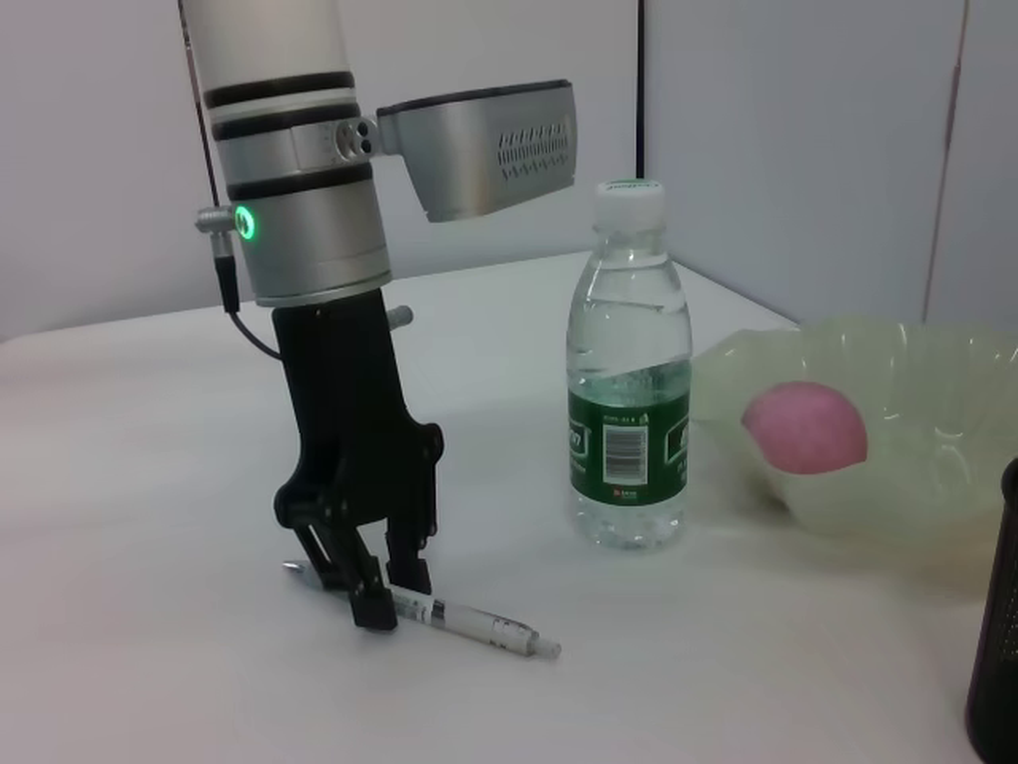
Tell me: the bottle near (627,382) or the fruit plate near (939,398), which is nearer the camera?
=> The bottle.
